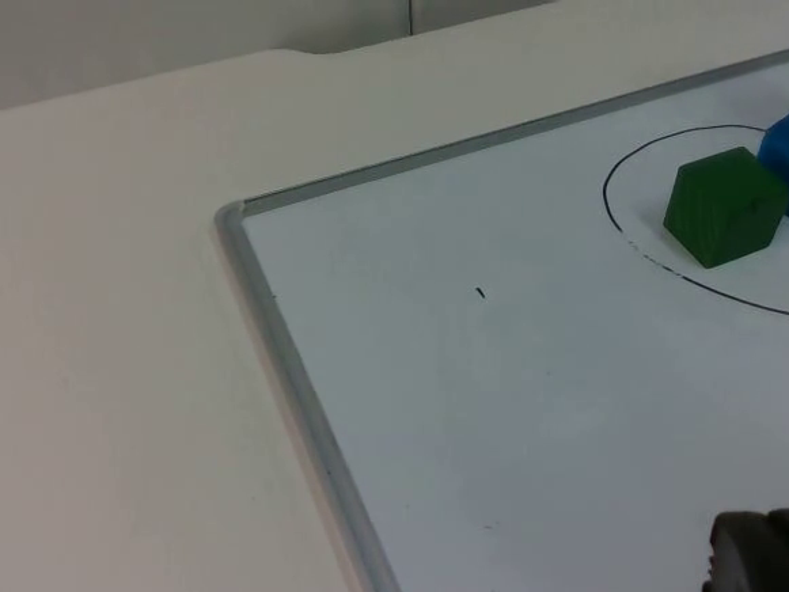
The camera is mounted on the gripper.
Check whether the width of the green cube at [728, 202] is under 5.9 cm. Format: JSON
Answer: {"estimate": false}
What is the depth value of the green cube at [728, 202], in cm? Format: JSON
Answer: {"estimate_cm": 50.1}
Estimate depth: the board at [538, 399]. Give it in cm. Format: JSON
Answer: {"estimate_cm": 46.8}
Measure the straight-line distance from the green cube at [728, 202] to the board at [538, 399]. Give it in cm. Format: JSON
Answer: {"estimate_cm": 16.8}
